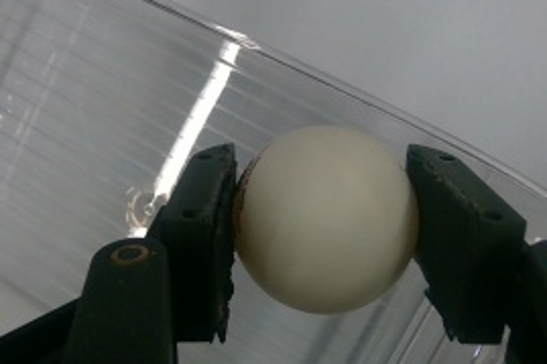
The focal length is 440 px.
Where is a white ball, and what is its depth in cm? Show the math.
Position in the image: (324, 216)
Opposite edges: (238, 220), (415, 220)
Apparent size = 415 - 238 = 177 px
Real size ≈ 3.6 cm
Depth = focal length · real size / apparent size = 440 · 3.6 / 177 = 8.9 cm
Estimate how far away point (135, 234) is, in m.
0.211
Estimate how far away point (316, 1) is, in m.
0.196
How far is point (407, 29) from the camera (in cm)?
19.0
